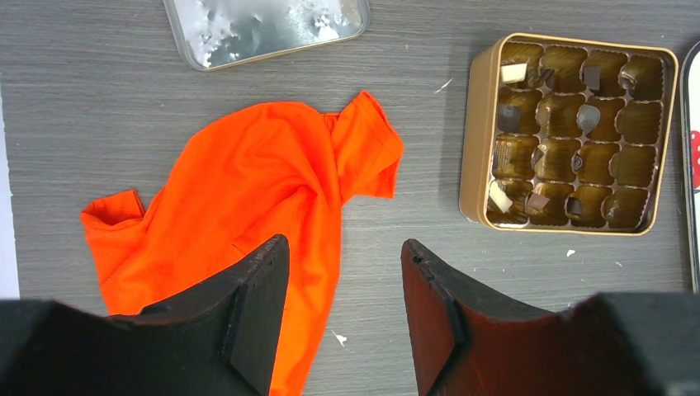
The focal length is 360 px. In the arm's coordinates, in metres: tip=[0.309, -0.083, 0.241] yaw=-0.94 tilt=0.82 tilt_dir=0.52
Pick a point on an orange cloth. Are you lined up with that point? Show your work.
Orange cloth: at (273, 167)
Spot straight below the gripper: (323, 208)
Error right in the image ≈ -0.047 m
Error up in the image ≈ 0.038 m
Image right, in the arm's axes = (cos(yaw), sin(yaw)) = (cos(-0.94), sin(-0.94)) = (0.590, -0.808)
Image up, in the arm's axes = (-sin(yaw), cos(yaw)) = (0.808, 0.590)
Move = error right × image right + error up × image up = -0.047 × (0.590, -0.808) + 0.038 × (0.808, 0.590) = (0.003, 0.060) m
New position = tip + move = (0.309, -0.083) + (0.003, 0.060) = (0.312, -0.023) m
Distance to move = √(0.003² + 0.060²) = 0.060 m
Lined up (within 0.02 m)? 0.060 ≥ 0.02, so no
